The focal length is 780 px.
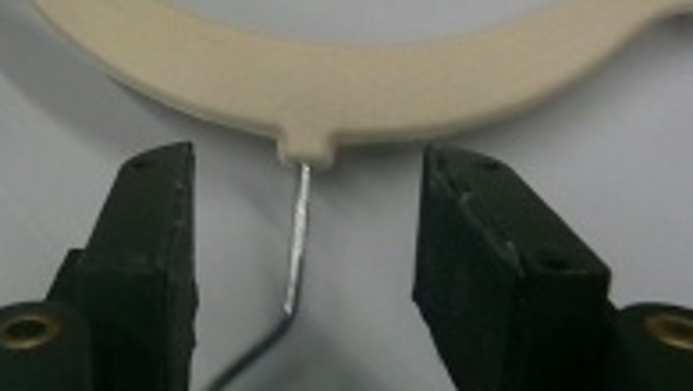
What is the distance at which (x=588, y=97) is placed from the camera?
15.6cm

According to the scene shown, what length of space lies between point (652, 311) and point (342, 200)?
72 millimetres

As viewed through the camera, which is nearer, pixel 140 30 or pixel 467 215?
pixel 467 215

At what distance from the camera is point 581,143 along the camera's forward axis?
0.151 m

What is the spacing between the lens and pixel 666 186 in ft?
0.484

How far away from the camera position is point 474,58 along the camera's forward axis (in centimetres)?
13.7

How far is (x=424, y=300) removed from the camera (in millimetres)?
100

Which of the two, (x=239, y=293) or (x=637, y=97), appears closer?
(x=239, y=293)

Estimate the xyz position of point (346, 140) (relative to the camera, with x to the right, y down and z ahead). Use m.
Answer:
(0.000, -0.009, 0.128)

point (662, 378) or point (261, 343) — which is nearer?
point (662, 378)

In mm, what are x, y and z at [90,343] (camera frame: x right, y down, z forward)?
(-22, 13, 66)

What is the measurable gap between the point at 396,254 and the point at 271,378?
31 millimetres

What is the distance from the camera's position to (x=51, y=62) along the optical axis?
15.3cm

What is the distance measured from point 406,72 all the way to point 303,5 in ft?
0.136

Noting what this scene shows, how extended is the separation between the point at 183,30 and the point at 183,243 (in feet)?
0.200

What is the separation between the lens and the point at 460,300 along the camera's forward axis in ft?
0.287

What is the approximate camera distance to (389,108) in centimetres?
12.7
